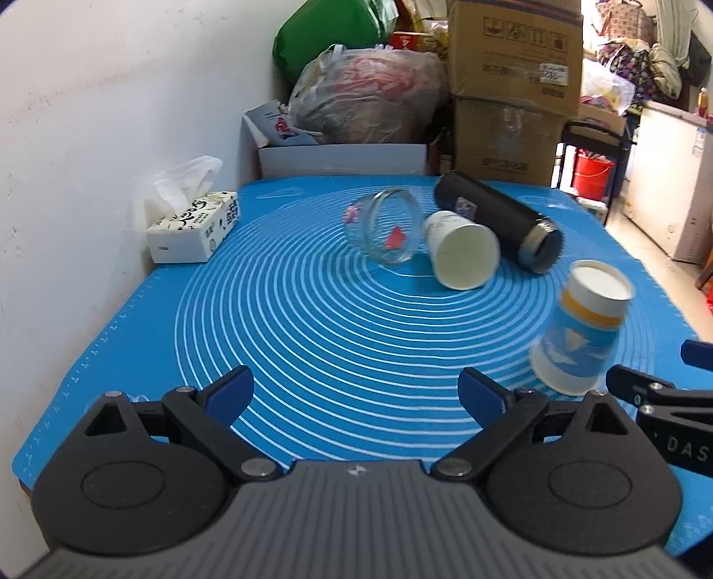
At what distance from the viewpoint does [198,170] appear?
39.9 cm

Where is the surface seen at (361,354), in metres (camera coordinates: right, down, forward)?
(0.001, 0.051, 0.258)

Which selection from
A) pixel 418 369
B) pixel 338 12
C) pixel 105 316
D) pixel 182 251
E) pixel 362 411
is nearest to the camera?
pixel 362 411

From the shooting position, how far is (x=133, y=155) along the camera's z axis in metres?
0.332

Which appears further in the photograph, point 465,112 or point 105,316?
point 465,112

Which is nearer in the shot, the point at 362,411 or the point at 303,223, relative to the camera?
the point at 362,411

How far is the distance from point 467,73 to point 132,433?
65.9 centimetres

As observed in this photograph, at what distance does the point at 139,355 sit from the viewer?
255 millimetres

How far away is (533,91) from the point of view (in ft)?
1.567

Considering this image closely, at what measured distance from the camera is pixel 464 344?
0.261 metres

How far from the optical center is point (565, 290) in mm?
201

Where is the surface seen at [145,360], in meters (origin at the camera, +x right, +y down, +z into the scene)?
(-0.193, 0.065, 0.250)

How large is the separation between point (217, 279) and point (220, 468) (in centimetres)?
32.6

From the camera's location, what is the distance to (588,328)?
0.182 meters

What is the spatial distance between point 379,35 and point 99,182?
704 millimetres

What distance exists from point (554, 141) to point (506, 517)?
0.775 m

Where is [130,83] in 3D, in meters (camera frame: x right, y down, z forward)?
(-0.294, -0.265, 0.288)

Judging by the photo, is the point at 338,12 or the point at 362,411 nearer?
the point at 362,411

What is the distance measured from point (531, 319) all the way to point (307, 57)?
0.784 m

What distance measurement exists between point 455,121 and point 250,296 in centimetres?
58.0

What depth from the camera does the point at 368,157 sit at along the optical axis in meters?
0.631

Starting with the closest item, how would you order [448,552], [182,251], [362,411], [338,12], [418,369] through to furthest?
[448,552], [362,411], [418,369], [182,251], [338,12]

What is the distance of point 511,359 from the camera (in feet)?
0.798
